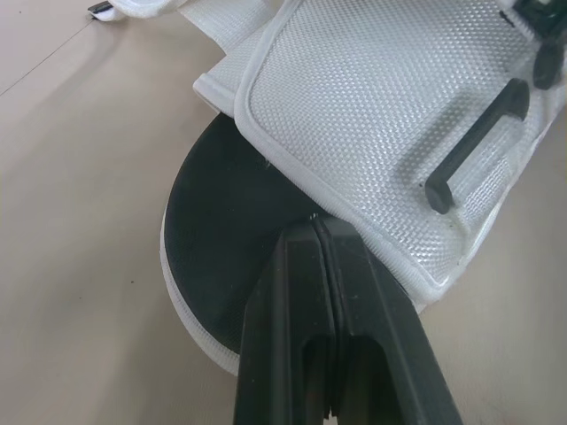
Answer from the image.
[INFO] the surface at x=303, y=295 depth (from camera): 6.0 centimeters
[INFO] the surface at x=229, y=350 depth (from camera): 8.4 centimeters
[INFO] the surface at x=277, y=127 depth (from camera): 9.7 centimeters
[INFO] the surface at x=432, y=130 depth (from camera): 8.8 centimeters
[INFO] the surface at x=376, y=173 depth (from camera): 8.7 centimeters
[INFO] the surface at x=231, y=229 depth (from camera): 9.9 centimeters
